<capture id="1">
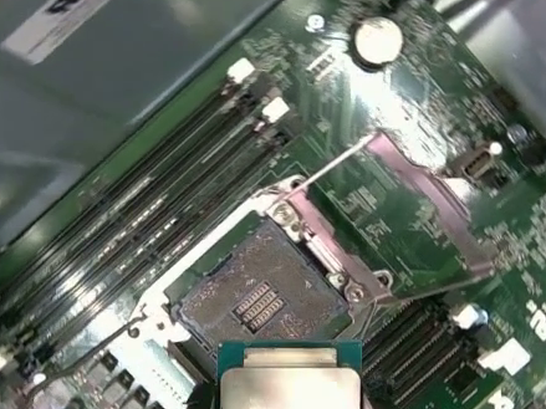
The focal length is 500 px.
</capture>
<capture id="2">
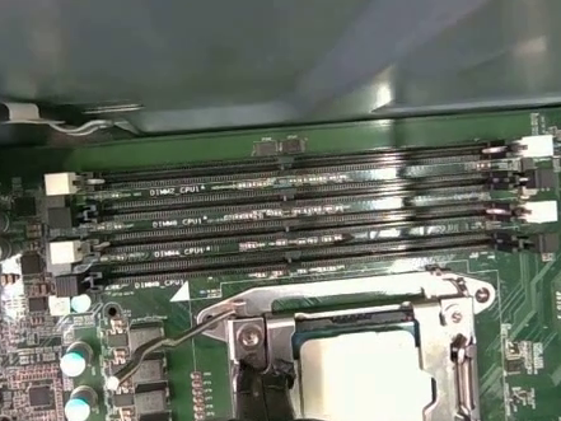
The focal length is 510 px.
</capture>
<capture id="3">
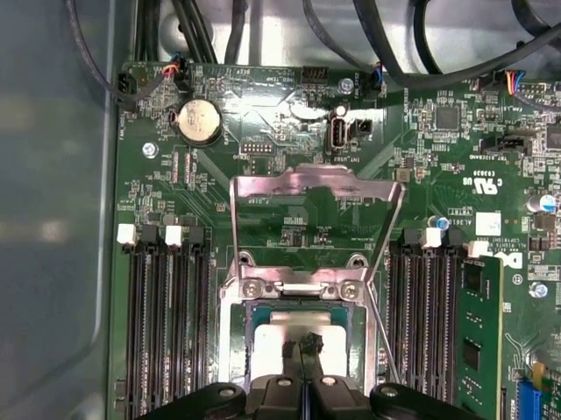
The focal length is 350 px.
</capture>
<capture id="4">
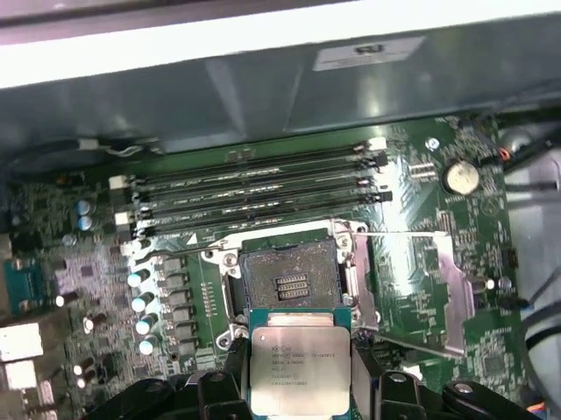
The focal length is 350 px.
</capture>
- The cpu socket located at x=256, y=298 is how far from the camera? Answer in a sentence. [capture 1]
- I'd say 21.2 cm.
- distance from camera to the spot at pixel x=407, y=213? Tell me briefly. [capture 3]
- Roughly 17.4 cm from the viewpoint.
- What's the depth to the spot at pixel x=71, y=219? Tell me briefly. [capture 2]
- Close to 14.5 cm.
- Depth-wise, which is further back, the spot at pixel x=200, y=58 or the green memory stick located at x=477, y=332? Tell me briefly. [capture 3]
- The spot at pixel x=200, y=58.
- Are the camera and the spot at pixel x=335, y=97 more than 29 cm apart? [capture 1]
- No
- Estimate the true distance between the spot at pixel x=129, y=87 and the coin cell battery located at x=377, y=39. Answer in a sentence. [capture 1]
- My estimate is 10.6 cm.
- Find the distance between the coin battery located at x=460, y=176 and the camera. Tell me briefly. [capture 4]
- Roughly 21.1 cm.
